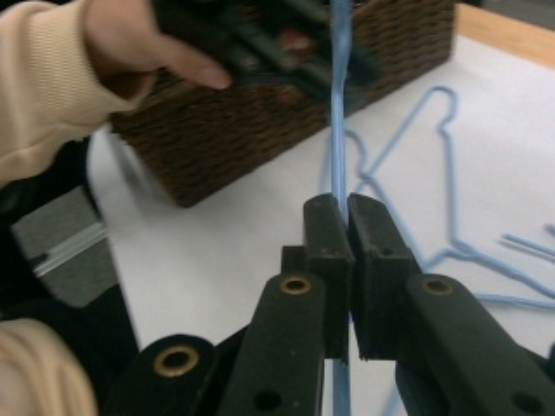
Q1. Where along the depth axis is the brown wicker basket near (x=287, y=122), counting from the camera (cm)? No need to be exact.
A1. 40 cm.

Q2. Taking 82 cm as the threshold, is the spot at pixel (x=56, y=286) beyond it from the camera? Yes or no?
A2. Yes.

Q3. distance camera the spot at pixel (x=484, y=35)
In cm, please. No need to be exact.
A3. 49 cm.

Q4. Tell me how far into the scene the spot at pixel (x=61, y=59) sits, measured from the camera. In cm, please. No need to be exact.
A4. 27 cm.

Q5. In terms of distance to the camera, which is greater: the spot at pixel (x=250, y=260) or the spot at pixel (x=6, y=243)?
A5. The spot at pixel (x=6, y=243).

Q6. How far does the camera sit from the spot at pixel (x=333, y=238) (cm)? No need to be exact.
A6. 8 cm.

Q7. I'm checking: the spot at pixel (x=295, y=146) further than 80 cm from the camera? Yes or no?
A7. No.

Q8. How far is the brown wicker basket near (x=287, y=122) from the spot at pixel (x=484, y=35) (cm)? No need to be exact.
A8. 32 cm.

